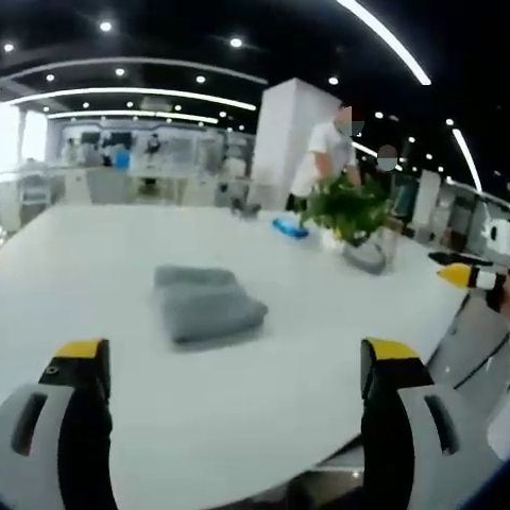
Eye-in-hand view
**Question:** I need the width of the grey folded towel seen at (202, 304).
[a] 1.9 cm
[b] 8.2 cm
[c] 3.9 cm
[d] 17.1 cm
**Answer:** [d]

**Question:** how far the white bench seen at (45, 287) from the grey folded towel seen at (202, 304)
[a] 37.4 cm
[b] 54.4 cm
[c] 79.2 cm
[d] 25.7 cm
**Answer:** [a]

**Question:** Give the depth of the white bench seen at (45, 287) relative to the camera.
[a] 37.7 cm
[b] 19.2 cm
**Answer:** [a]

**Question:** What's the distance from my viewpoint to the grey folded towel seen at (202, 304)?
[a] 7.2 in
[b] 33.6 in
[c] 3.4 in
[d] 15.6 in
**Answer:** [d]

